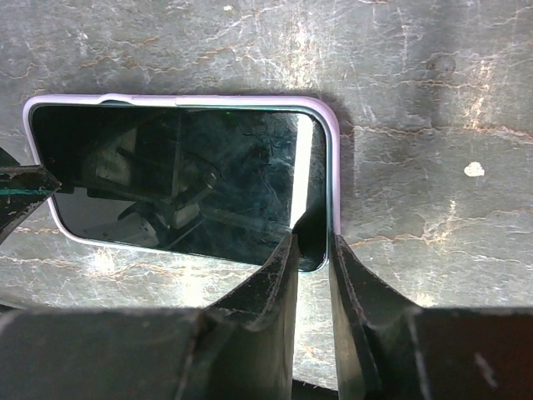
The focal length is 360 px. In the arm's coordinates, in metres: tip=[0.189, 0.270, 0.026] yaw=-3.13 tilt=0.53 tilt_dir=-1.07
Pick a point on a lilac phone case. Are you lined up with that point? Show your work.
Lilac phone case: at (215, 102)
Going straight down, the gripper lands at: (319, 231)
Gap right in the image ≈ -0.043 m
Gap up in the image ≈ 0.055 m
Image right, in the arm's axes = (cos(yaw), sin(yaw)) = (cos(-3.13), sin(-3.13)) = (-1.000, -0.012)
Image up, in the arm's axes = (-sin(yaw), cos(yaw)) = (0.012, -1.000)
Move = gap right × image right + gap up × image up = -0.043 × (-1.000, -0.012) + 0.055 × (0.012, -1.000) = (0.044, -0.054) m
Target = tip + move = (0.189, 0.270) + (0.044, -0.054) = (0.233, 0.216) m
Length of the move = √(0.044² + (-0.054)²) = 0.070 m
Lined up (within 0.02 m)? 0.070 ≥ 0.02, so no
